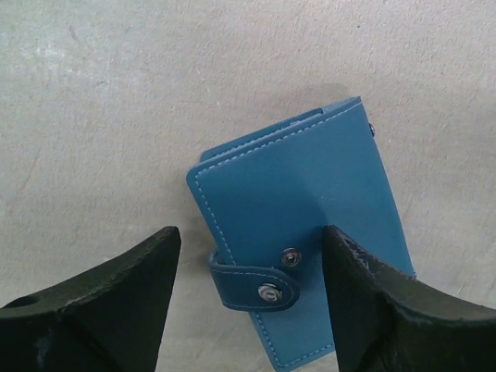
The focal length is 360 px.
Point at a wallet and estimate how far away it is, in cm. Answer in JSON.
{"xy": [267, 188], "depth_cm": 14.2}
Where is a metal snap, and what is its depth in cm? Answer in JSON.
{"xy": [269, 292], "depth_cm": 14.6}
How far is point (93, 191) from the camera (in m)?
0.154
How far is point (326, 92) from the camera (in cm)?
15.9
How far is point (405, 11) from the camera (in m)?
0.156
